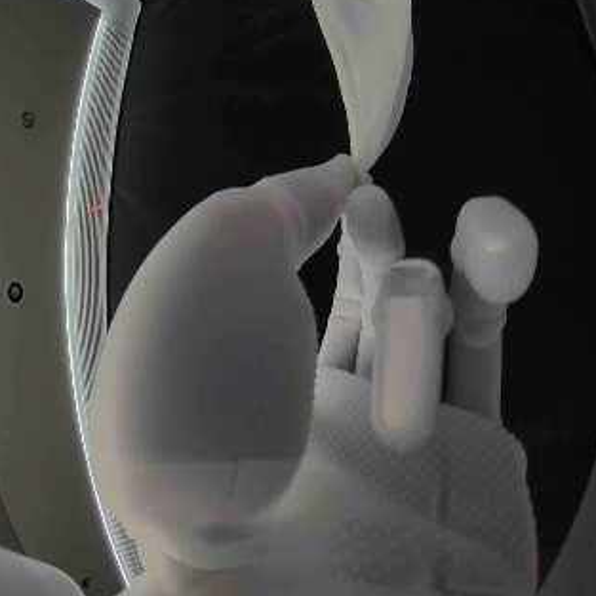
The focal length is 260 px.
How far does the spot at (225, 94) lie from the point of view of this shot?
70.0 centimetres
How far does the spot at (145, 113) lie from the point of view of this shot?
91.2 centimetres
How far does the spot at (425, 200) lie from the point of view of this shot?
50.1 centimetres
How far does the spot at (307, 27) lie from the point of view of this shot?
54.8 centimetres
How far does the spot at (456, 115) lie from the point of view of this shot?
43.8 centimetres
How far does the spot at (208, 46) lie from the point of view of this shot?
70.9 centimetres
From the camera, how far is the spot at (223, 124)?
71.8 centimetres
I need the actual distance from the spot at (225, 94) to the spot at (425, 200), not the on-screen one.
66.0 centimetres
